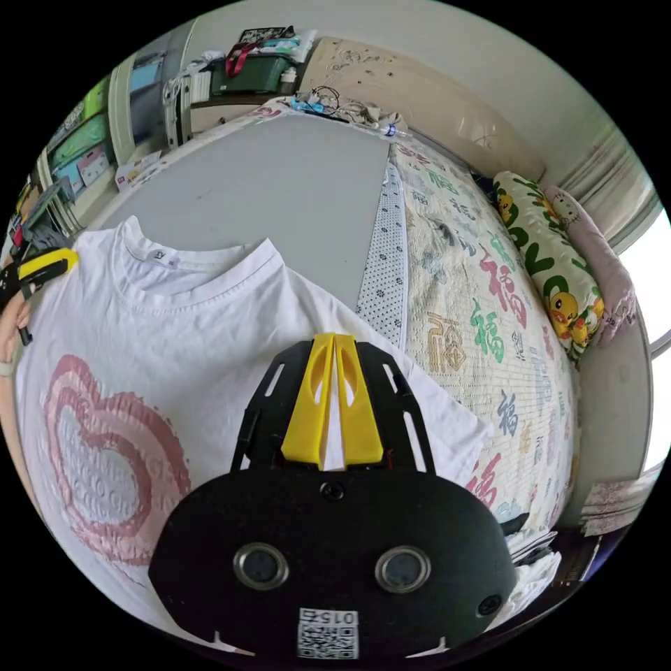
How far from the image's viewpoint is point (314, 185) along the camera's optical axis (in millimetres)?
308

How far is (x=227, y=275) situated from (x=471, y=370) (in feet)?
1.187

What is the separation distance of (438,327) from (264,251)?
261mm

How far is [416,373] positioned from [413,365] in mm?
11

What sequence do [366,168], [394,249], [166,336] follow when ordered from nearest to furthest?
[166,336] < [394,249] < [366,168]

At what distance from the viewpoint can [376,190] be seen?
1.188 ft

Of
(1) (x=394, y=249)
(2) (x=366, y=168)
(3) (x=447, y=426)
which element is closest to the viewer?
(3) (x=447, y=426)

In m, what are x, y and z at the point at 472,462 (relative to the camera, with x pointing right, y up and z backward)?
(0.202, -0.179, -0.221)

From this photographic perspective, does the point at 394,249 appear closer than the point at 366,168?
Yes

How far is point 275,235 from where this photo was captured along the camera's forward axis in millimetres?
240

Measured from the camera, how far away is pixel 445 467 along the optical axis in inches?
7.99

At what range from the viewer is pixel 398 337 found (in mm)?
243

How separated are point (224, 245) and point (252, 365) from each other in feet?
0.527

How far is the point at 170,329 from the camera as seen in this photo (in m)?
0.157

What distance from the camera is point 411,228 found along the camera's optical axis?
0.346m

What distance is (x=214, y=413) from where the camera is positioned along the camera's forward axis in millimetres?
150

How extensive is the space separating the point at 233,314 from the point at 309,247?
136 millimetres

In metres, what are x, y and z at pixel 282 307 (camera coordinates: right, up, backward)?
(-0.055, 0.035, -0.200)

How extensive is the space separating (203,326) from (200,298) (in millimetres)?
33

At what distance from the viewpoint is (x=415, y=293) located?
0.945 ft

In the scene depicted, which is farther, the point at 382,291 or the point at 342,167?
the point at 342,167

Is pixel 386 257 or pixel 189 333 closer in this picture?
pixel 189 333

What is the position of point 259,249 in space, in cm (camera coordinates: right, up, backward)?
(-9.2, 11.0, -21.3)
